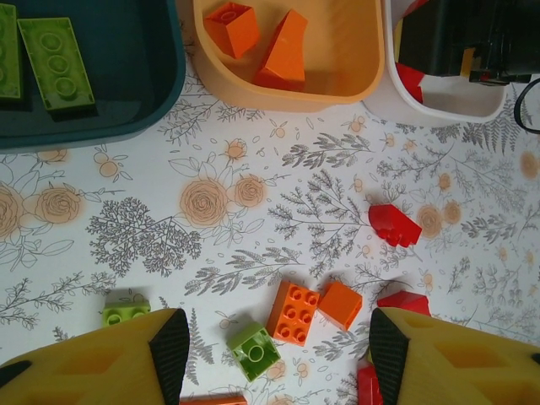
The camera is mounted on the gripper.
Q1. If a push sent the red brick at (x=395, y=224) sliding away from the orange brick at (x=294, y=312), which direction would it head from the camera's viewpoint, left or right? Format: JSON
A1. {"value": "right"}

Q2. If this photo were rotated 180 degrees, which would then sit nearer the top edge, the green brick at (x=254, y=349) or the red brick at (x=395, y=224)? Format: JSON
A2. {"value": "the green brick"}

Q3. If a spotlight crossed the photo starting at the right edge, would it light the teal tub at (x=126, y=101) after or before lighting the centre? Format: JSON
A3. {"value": "after"}

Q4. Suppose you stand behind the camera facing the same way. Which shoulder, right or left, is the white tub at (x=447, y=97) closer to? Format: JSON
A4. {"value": "right"}

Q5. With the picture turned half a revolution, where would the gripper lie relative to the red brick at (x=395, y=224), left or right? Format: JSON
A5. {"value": "right"}

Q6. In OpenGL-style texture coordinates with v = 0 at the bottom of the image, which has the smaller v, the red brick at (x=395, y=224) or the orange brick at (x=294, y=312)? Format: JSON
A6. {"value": "the orange brick"}

